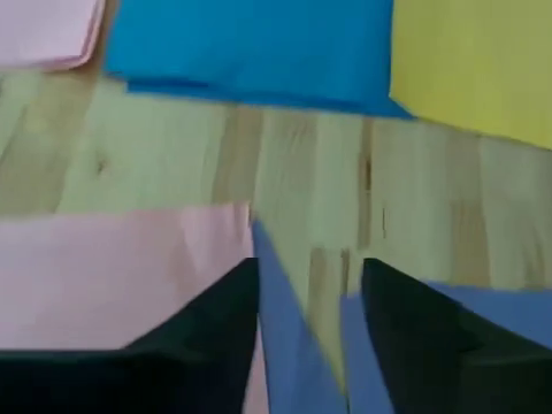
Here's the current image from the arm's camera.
Centering the claw on the blue sheet at (x=283, y=52) means moving it 0.1 in left and 2.9 in up.
The fingertips will meet the yellow sheet at (x=513, y=68) after a gripper-frame move of 8.2 in right, 2.4 in up and 10.5 in forward.
For the fingertips to be even with the blue sheet at (x=283, y=52), the arm must advance 9.6 in.
